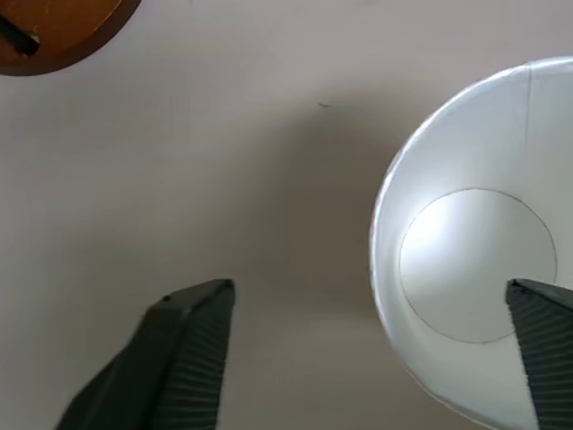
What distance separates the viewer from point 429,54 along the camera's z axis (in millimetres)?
202

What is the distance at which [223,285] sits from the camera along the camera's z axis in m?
0.104

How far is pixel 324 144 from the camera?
0.204 meters

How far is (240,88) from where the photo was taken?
0.212 m

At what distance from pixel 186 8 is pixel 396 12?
0.278ft

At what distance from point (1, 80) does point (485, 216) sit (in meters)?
0.205

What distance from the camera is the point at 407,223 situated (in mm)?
179

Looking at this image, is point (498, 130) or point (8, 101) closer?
point (498, 130)

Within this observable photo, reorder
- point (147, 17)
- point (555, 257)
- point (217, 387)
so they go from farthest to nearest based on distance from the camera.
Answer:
point (147, 17), point (555, 257), point (217, 387)

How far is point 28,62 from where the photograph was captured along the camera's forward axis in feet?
0.712

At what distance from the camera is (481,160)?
0.151m

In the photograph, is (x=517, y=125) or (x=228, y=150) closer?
(x=517, y=125)

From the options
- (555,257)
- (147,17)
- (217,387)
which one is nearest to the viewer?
(217,387)

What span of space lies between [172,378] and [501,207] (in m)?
0.150

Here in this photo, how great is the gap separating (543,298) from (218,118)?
15.4 centimetres

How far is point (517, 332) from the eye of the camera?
0.101 m

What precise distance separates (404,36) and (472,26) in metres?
0.026

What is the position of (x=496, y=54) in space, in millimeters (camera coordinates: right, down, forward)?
(81, -62, 198)

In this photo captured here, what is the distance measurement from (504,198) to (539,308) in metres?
0.104

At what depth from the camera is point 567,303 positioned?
78 millimetres

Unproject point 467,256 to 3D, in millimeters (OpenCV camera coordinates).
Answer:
(66, 15, 184)

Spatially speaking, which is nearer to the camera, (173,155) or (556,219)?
(556,219)

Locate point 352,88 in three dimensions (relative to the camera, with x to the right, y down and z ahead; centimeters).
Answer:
(2.6, -4.9, 20.5)
